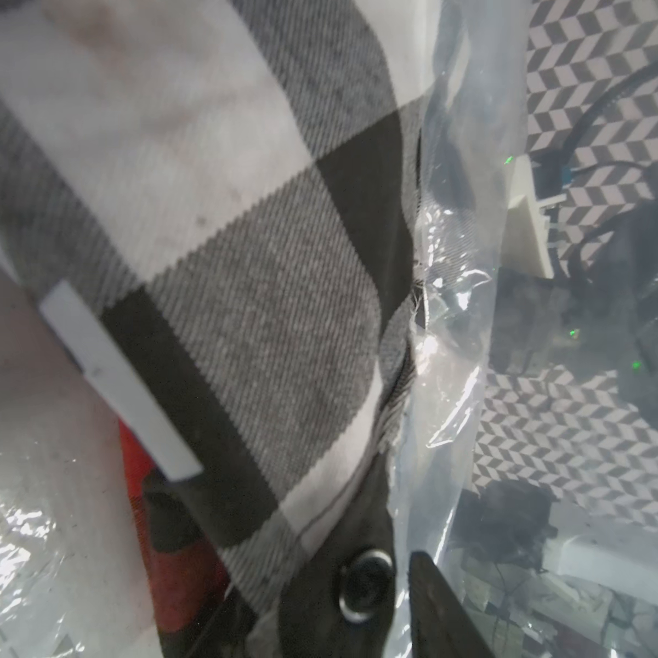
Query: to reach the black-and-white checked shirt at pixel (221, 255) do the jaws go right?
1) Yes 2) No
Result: 2)
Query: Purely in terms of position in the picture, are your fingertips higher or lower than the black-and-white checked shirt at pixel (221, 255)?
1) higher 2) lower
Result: 2)
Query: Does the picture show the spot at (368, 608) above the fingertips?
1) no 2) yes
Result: 1)
